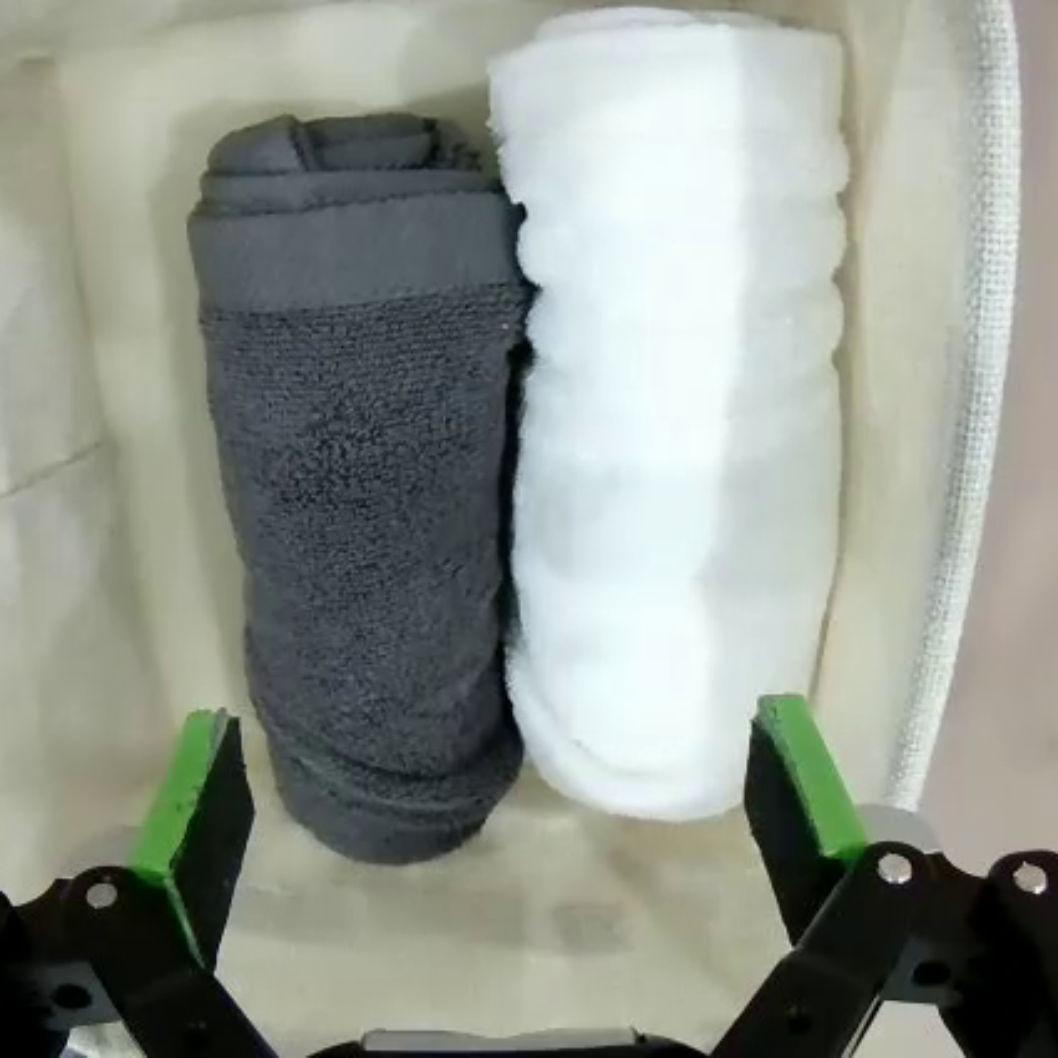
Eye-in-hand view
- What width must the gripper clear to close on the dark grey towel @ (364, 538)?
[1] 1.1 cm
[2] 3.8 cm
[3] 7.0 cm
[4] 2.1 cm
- [3] 7.0 cm
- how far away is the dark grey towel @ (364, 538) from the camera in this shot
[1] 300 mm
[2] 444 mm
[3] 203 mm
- [3] 203 mm
